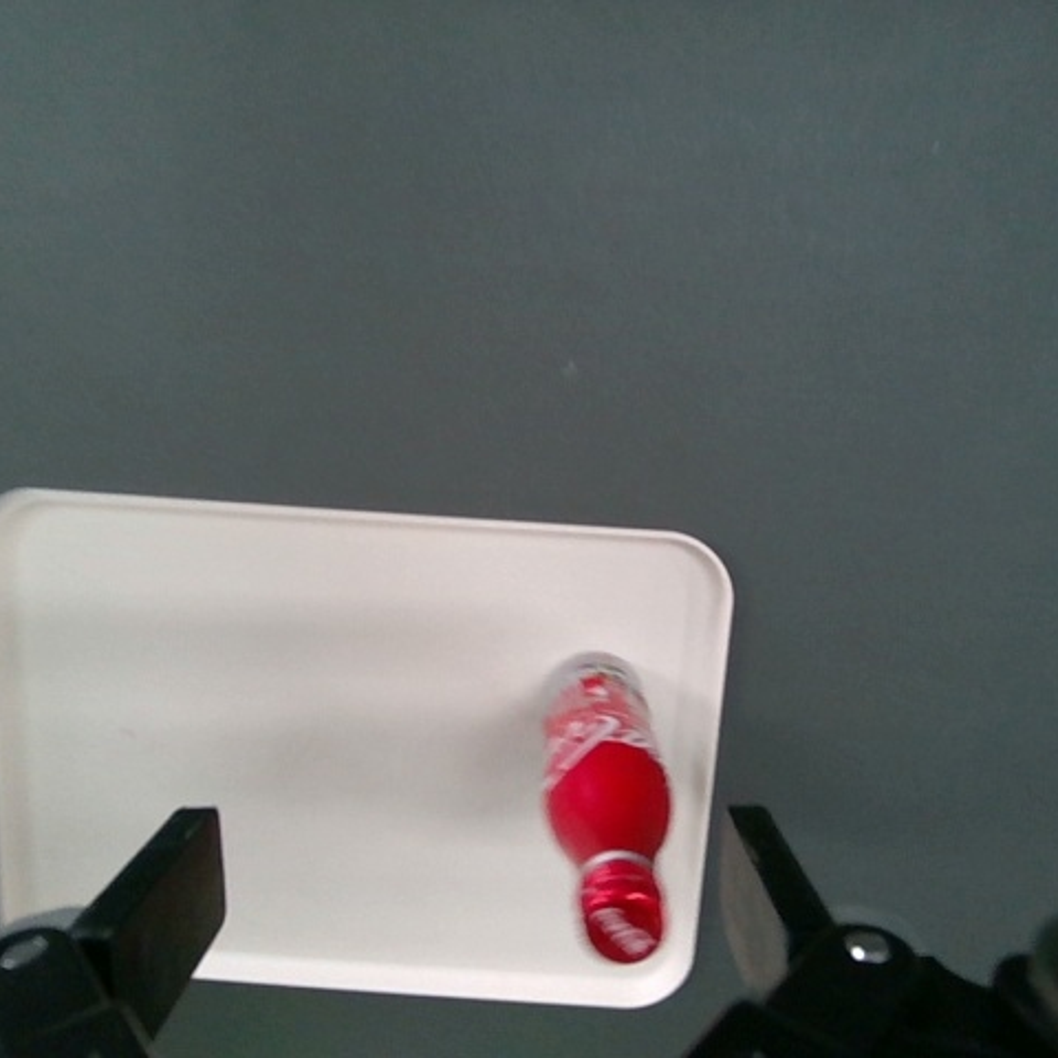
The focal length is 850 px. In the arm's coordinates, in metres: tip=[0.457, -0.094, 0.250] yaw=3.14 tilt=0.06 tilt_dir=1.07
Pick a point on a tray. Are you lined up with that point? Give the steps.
Tray: at (287, 706)
Going straight down, the gripper lands at: (512, 549)
Offset right in the image: about -0.114 m
Offset up in the image: about -0.078 m
Image right, in the arm's axes = (cos(yaw), sin(yaw)) = (cos(3.14), sin(3.14)) = (-1.000, 0.002)
Image up, in the arm's axes = (-sin(yaw), cos(yaw)) = (-0.002, -1.000)
Move = offset right * image right + offset up * image up = -0.114 * (-1.000, 0.002) + (-0.078) * (-0.002, -1.000) = (0.114, 0.078) m
New position = tip + move = (0.457, -0.094) + (0.114, 0.078) = (0.571, -0.016) m
Length of the move = sqrt(0.114^2 + 0.078^2) = 0.138 m
Lined up (within 0.02 m)? 0.138 >= 0.02, so no
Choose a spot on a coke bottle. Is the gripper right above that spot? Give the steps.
Coke bottle: at (607, 796)
Going straight down, the gripper lands at: (512, 549)
Offset right in the image: about 0.036 m
Offset up in the image: about -0.065 m
Image right, in the arm's axes = (cos(yaw), sin(yaw)) = (cos(3.14), sin(3.14)) = (-1.000, 0.002)
Image up, in the arm's axes = (-sin(yaw), cos(yaw)) = (-0.002, -1.000)
Move = offset right * image right + offset up * image up = 0.036 * (-1.000, 0.002) + (-0.065) * (-0.002, -1.000) = (-0.036, 0.065) m
New position = tip + move = (0.457, -0.094) + (-0.036, 0.065) = (0.421, -0.029) m
Length of the move = sqrt((-0.036)^2 + 0.065^2) = 0.074 m
Lined up (within 0.02 m)? 0.074 >= 0.02, so no
